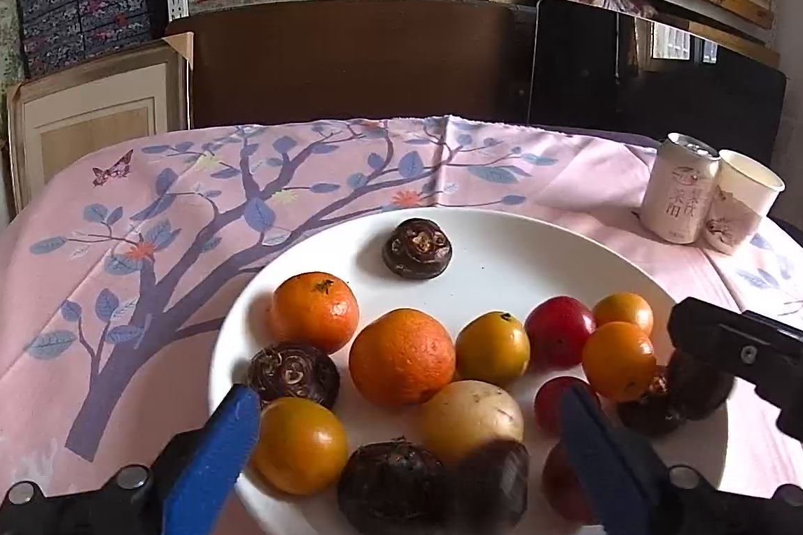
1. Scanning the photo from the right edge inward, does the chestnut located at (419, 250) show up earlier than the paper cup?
No
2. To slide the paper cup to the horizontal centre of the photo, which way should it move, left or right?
Left
